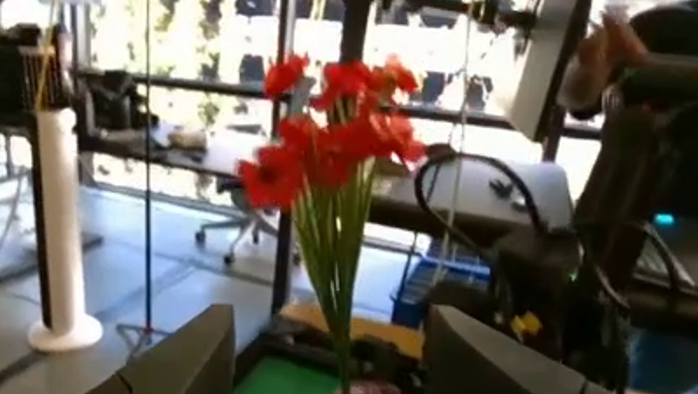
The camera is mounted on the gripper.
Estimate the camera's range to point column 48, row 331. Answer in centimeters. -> Approximately 209.1cm
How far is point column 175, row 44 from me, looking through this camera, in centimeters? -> Approximately 356.9cm
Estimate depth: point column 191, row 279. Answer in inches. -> Approximately 108.3in
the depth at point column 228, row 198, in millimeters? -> Approximately 3550mm
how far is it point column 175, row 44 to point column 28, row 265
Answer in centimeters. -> Approximately 167.8cm
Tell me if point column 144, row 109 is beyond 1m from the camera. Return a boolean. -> True
